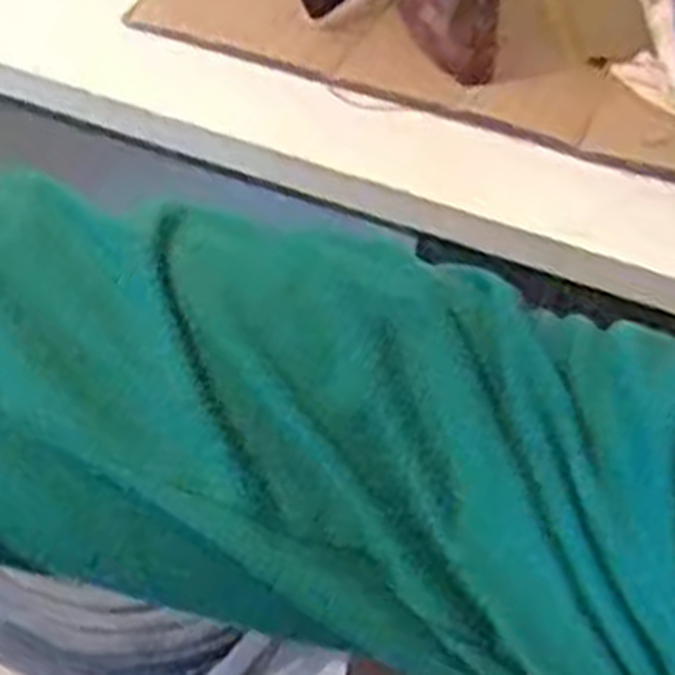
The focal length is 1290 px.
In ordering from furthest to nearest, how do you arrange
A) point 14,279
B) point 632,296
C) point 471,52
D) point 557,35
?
point 557,35 > point 471,52 > point 632,296 > point 14,279

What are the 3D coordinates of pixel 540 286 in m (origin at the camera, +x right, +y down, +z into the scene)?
(0.072, -0.018, 0.459)

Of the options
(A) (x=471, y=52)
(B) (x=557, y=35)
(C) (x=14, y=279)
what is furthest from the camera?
(B) (x=557, y=35)

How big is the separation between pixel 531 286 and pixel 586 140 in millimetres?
59

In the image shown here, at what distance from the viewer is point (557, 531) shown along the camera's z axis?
0.938 ft

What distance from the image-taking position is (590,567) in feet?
0.923

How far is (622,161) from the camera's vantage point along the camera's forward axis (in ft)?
1.550

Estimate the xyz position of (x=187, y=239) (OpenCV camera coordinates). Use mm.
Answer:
(-37, -24, 314)

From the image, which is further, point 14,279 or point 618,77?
point 618,77

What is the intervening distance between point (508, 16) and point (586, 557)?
1.139 feet

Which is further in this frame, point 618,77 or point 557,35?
point 557,35

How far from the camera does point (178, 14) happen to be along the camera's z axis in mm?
523

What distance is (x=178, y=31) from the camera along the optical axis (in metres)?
0.514

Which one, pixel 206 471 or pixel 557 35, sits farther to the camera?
pixel 557 35

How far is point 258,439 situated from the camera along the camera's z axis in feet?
0.974

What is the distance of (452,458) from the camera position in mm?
298

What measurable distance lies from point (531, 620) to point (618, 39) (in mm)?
314

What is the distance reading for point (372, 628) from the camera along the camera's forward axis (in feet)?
0.988

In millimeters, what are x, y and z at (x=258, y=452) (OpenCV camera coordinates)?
(-18, 27, 297)

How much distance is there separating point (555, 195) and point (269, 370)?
21.2 centimetres

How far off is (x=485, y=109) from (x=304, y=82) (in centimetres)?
7.3

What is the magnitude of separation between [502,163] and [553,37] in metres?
0.109

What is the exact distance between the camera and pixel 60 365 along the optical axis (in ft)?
0.962
